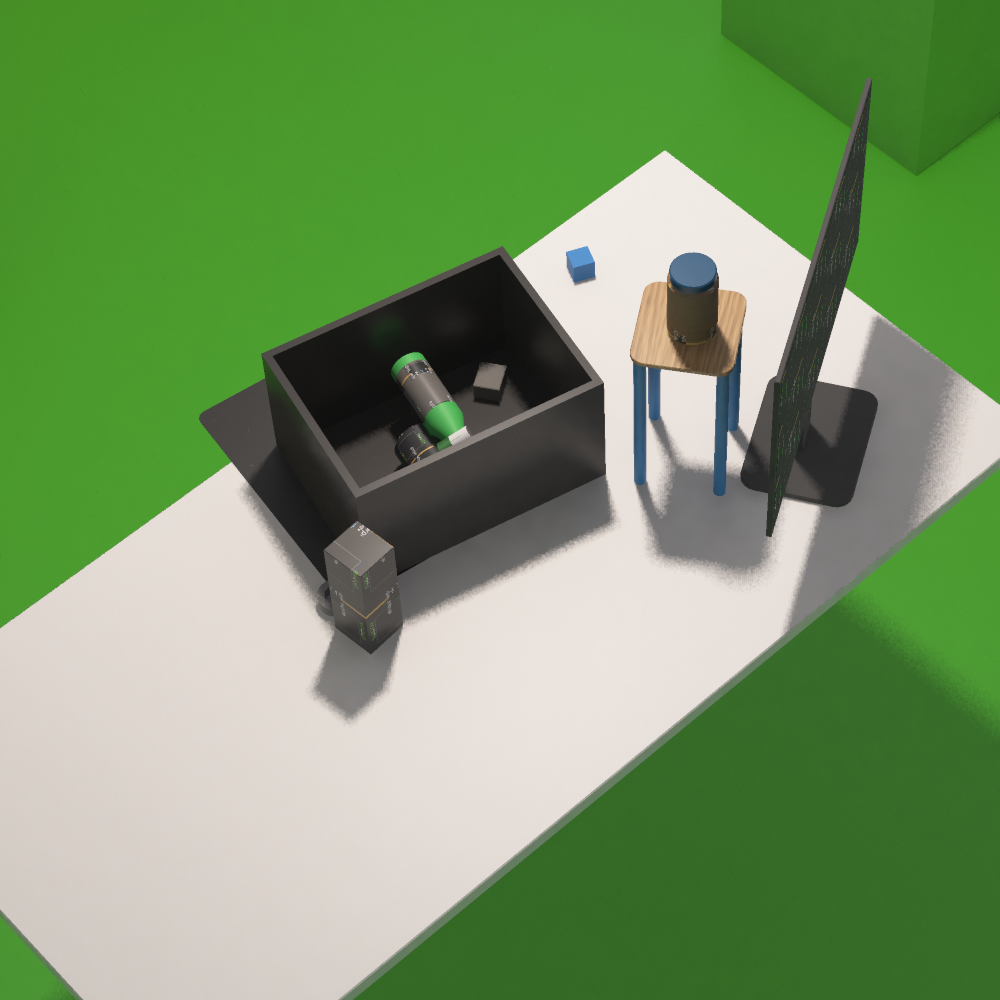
**Question:** Of pixel x=890, y=101 and the jar at x=692, y=298, which is a longer way from the camera?
a. pixel x=890, y=101 b. the jar at x=692, y=298
**Answer:** a.

**Question:** Say the depth of the bottle at x=427, y=395.
a. 2.96 meters b. 4.36 meters
**Answer:** b.

**Question:** Distance, the jar at x=692, y=298 to the box at x=363, y=587?
a. 0.61 meters b. 0.31 meters
**Answer:** a.

**Question:** quick q: the box at x=363, y=587 under 9 meters from the cam?
a. Yes b. No
**Answer:** a.

